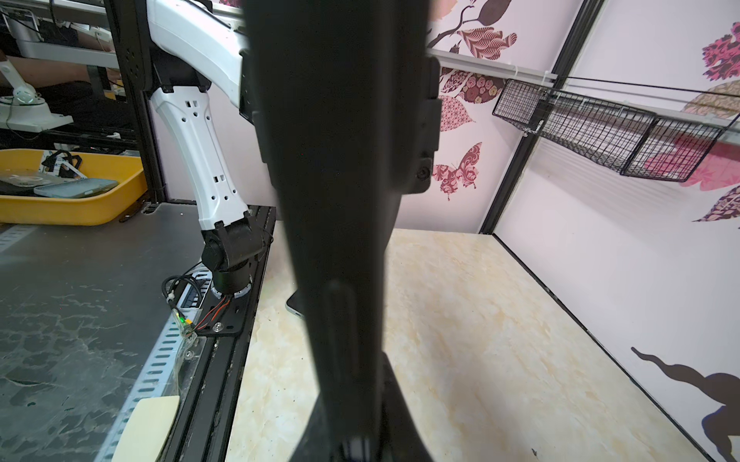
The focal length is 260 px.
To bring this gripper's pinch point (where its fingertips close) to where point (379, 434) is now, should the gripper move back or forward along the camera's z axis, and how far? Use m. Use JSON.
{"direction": "back", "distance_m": 0.037}

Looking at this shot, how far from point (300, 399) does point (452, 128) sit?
71.0cm

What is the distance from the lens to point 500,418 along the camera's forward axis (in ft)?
1.285

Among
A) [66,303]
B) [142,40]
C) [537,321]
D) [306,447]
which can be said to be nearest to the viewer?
[306,447]

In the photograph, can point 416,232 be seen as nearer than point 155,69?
No

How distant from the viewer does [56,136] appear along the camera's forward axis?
876 mm

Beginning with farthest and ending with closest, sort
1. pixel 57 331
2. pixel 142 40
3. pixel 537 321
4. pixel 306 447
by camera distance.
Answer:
pixel 537 321 → pixel 57 331 → pixel 142 40 → pixel 306 447

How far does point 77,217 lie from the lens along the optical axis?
0.540 m

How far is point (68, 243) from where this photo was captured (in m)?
0.517

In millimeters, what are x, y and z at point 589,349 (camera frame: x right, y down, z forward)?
(478, 253, 537)

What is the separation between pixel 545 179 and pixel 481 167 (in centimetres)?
17.5

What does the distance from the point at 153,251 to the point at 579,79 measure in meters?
1.072

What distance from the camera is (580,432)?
1.299 ft

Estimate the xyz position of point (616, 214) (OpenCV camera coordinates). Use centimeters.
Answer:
(57.5, -0.9, 57.6)

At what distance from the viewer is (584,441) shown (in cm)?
38.5

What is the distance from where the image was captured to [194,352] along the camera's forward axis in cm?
38.8

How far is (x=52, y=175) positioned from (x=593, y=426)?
1255mm

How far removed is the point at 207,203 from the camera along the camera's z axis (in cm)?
38.7

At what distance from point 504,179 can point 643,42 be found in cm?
40.1

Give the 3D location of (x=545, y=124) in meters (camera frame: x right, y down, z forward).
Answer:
(0.534, -0.253, 0.741)

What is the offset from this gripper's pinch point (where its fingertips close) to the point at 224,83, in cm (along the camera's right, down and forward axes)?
(-14.6, -19.0, 19.0)

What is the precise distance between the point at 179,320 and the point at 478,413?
47.8cm

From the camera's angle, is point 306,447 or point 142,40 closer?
point 306,447

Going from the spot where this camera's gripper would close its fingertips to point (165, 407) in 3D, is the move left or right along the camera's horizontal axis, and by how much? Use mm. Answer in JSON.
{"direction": "left", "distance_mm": 237}

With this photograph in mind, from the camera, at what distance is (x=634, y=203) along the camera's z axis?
548mm

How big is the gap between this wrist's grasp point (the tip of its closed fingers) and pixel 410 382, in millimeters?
380

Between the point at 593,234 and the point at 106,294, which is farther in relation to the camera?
the point at 593,234
